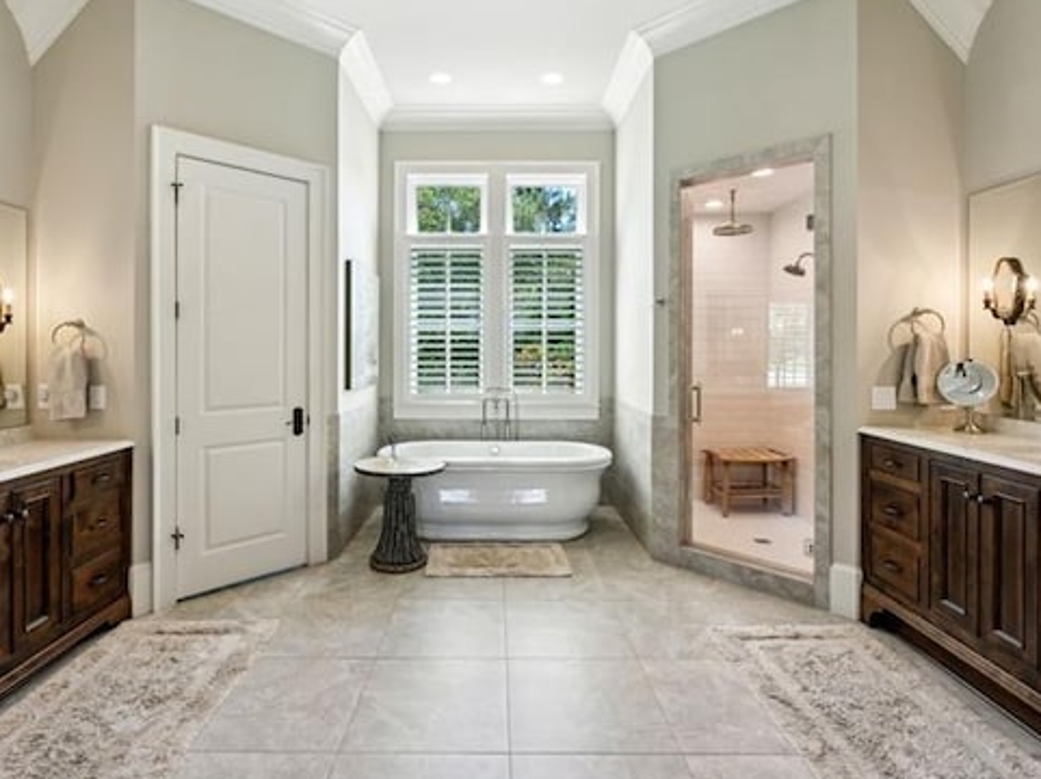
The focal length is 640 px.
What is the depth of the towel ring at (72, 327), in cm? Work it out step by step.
Endpoints: (50, 335), (94, 330)
True size ≈ 22.8 cm
Size in pixels = sqrt((94 - 50)^2 + (335 - 330)^2) = 44 px
Depth = focal length * true size / size in pixels = 640 * 22.8 / 44 = 331.6 cm
